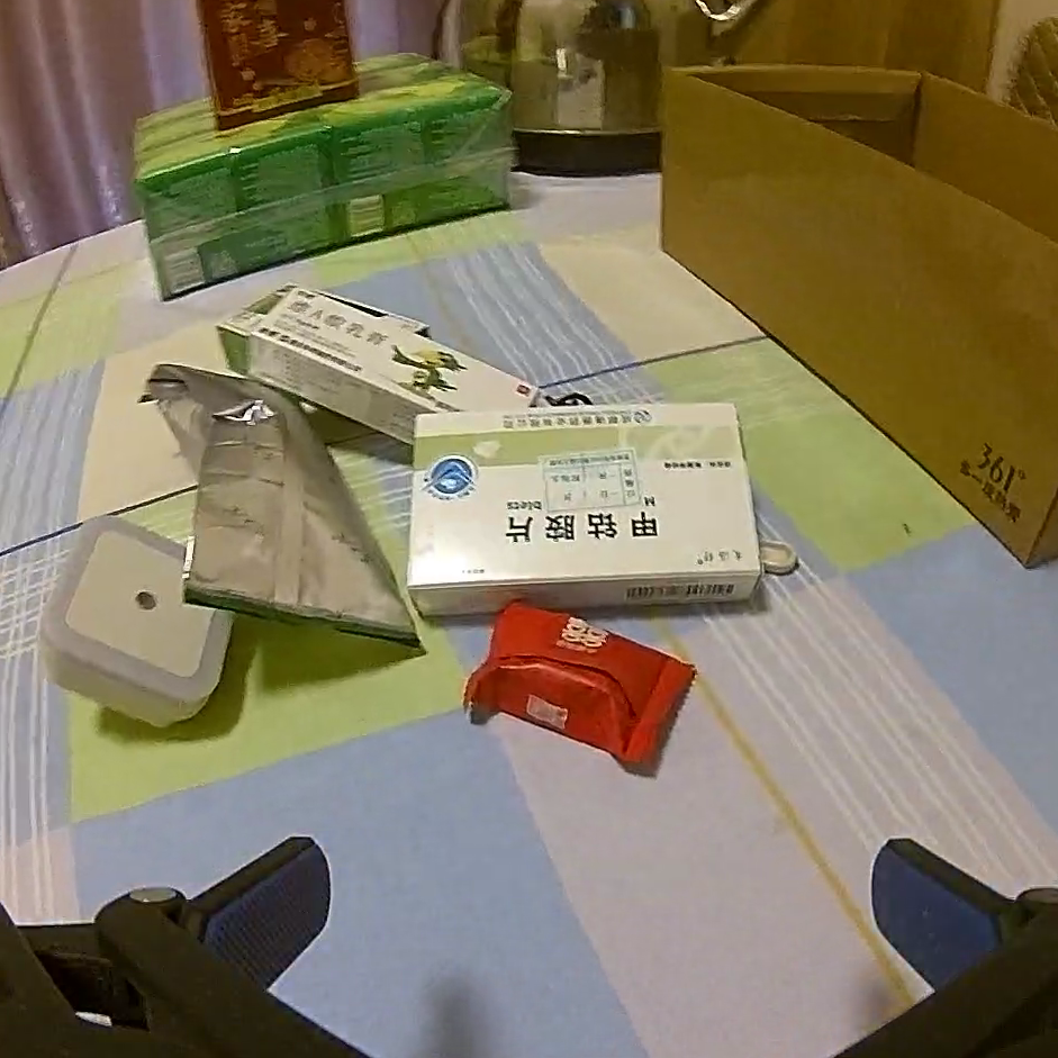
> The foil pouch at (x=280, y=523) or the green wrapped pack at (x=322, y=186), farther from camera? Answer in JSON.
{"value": "green wrapped pack"}
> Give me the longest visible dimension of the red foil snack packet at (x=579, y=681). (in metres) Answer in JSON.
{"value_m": 0.061}
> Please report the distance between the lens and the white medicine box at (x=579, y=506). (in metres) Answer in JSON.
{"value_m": 0.283}
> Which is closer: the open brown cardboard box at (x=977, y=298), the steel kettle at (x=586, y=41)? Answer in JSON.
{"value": "open brown cardboard box"}
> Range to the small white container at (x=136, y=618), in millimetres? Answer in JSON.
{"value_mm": 240}
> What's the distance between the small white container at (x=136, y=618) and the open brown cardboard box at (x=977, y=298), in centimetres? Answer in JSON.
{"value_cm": 31.9}
